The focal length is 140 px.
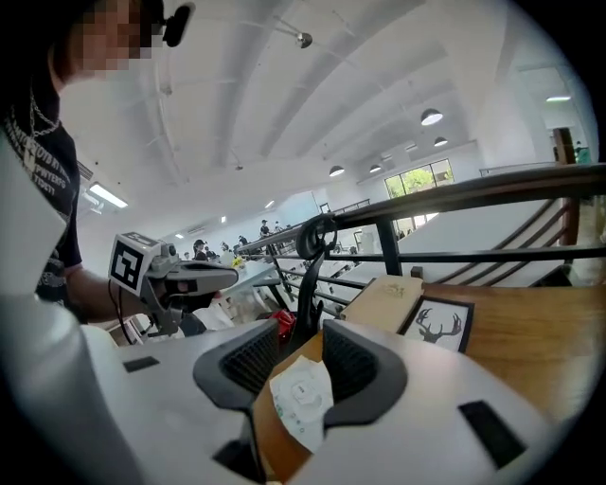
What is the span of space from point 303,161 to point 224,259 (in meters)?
4.312

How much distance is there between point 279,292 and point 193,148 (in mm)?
3610

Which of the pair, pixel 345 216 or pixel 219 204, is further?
pixel 219 204

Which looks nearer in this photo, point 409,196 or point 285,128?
point 409,196

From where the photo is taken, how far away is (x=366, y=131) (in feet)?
12.592

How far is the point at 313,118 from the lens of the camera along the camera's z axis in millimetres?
3126

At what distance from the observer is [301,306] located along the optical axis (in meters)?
0.433

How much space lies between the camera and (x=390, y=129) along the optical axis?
3.673 metres

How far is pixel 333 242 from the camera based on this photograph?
0.576 metres

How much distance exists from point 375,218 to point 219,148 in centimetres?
407.2

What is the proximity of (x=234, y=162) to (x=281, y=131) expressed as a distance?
167.1cm

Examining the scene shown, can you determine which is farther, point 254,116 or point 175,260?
point 254,116

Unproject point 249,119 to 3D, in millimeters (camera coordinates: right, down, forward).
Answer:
(-1206, -2849, 2471)

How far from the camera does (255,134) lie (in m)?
3.078

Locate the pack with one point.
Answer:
(302, 399)

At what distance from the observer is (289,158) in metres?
4.635

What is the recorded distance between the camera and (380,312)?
1.043 feet

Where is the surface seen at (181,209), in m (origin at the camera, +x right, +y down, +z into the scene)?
(-3.480, -1.065, 3.295)
